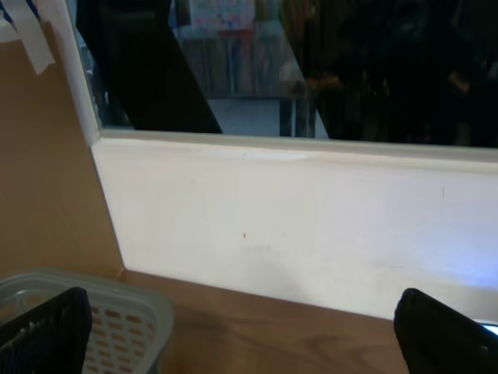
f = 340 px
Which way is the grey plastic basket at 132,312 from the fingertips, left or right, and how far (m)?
That's 0.145 m to the left.
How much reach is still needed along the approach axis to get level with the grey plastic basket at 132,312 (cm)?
About 26.2 cm along the axis.
